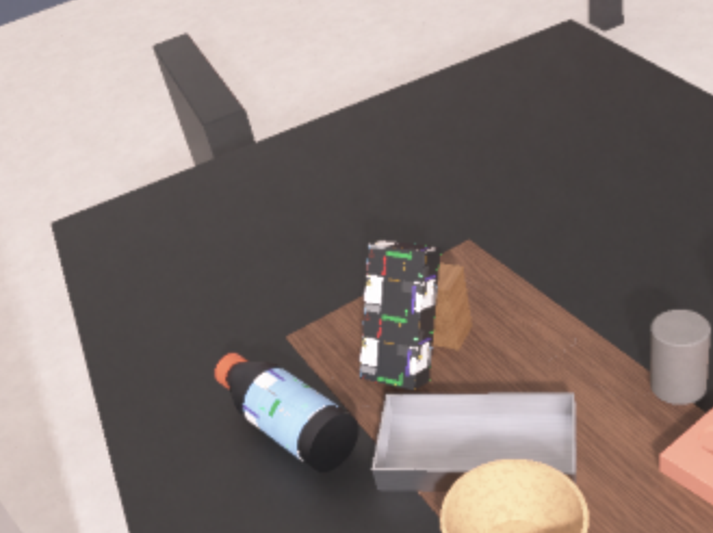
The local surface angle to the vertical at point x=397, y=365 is 32 degrees.
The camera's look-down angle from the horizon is 37 degrees.
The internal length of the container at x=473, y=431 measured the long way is 6 inches.
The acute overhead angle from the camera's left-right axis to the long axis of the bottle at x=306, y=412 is 46 degrees.
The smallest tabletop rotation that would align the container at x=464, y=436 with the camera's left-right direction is 10 degrees.
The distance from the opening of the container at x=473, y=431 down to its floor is 1 inch.
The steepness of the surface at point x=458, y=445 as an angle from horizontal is 0 degrees.
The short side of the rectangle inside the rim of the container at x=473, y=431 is 3 inches.
